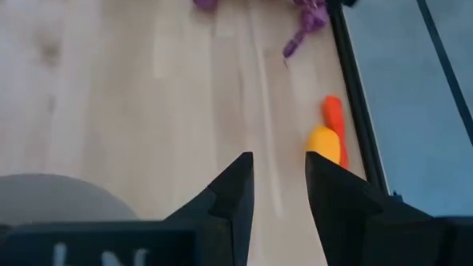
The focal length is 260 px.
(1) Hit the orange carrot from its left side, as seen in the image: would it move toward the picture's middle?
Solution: no
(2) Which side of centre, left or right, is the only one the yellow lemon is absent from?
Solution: left
